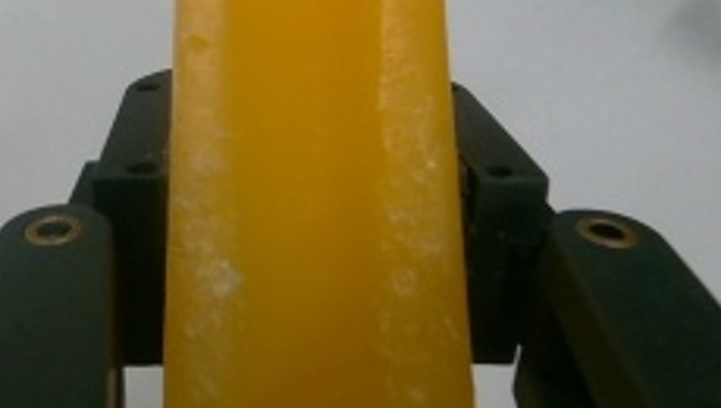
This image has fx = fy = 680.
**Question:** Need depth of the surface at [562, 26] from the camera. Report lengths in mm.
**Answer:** About 280mm

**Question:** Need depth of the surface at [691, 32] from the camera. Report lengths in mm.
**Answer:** About 297mm

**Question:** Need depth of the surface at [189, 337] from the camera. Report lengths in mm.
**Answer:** About 71mm

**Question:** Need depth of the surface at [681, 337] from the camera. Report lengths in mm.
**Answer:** About 67mm

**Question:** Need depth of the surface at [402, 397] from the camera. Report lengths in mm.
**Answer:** About 72mm

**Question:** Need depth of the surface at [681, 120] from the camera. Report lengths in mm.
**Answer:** About 281mm

